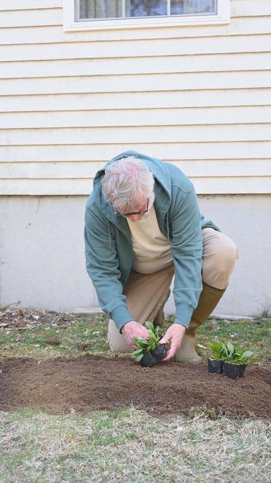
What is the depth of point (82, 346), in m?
4.15
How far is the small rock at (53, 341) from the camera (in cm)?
419.5
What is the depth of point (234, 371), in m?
3.09
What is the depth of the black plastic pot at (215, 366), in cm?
316.2
